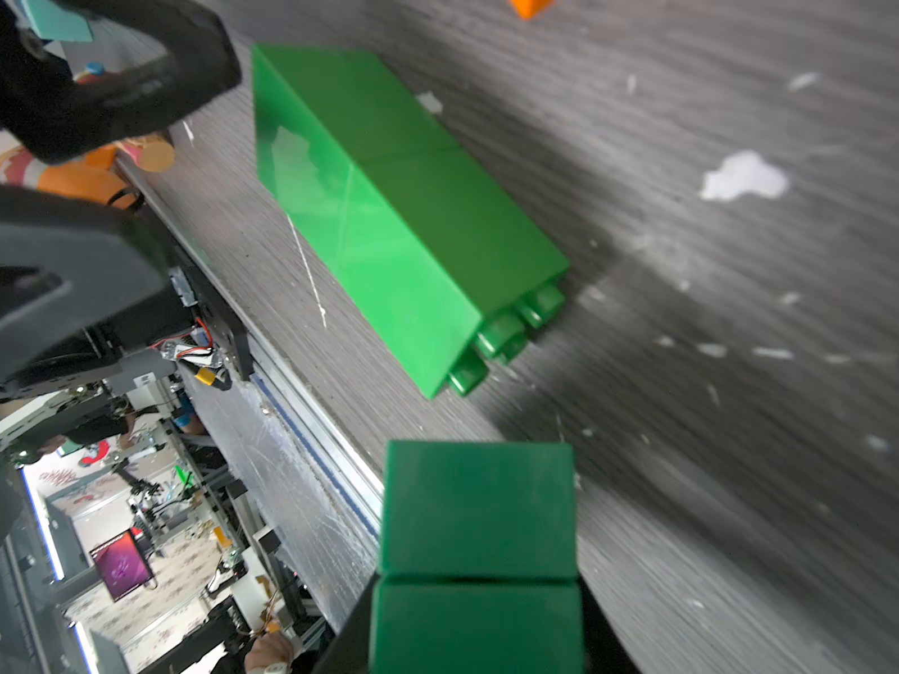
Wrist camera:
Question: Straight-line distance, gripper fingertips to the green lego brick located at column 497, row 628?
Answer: around 3.7 centimetres

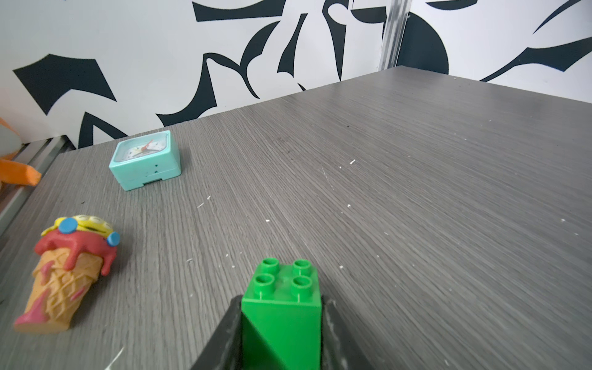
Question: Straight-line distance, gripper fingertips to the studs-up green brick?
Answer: around 1.7 centimetres

